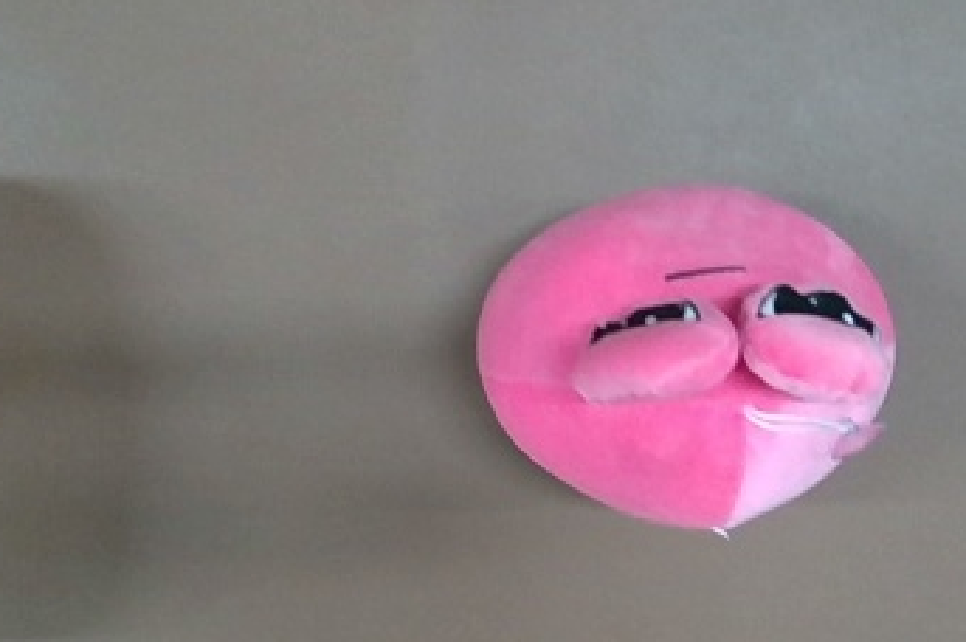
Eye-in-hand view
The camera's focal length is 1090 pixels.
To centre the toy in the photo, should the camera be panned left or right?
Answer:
Right.
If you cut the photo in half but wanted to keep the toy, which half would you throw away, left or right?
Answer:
Left.
